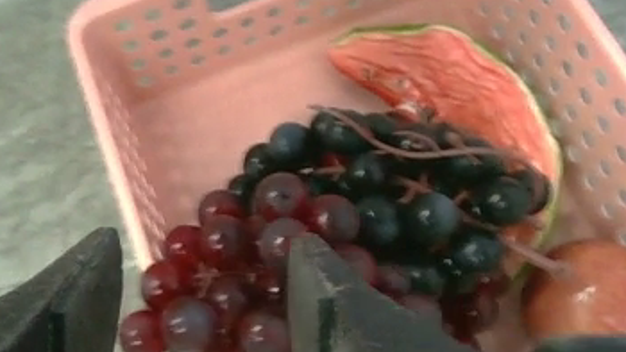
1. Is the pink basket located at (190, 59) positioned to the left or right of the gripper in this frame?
left
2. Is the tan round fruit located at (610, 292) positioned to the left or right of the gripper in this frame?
right
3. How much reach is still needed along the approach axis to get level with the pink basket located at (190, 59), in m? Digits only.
0.19
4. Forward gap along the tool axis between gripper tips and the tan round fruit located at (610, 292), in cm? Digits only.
5
